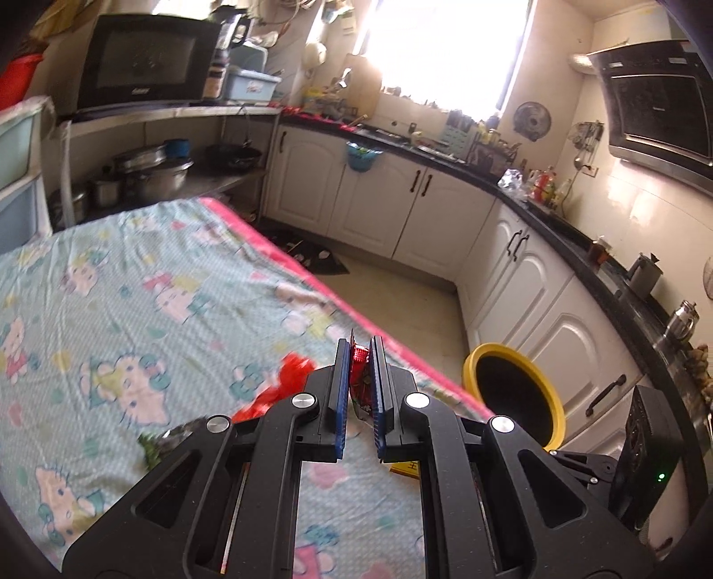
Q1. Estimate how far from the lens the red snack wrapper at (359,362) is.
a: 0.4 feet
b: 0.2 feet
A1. a

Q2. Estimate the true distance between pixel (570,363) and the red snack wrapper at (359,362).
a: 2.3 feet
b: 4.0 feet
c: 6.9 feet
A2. a

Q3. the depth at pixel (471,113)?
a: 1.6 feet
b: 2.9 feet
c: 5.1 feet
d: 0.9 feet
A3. c

